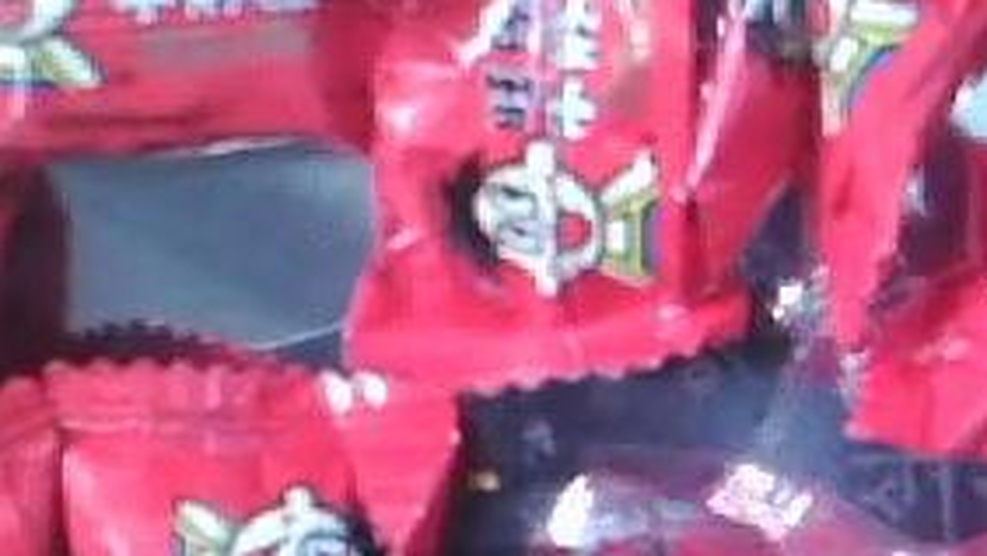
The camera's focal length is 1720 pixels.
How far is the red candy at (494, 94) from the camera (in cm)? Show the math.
True span ≈ 2.3 cm
Opposite edges: (376, 106), (692, 74)
Apparent span = √((692 - 376)² + (106 - 74)²) = 318 px
Depth = focal length × true span / apparent span = 1720 × 2.3 / 318 = 12.4 cm
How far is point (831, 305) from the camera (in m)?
0.123
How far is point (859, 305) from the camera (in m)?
0.116
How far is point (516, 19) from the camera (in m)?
0.118
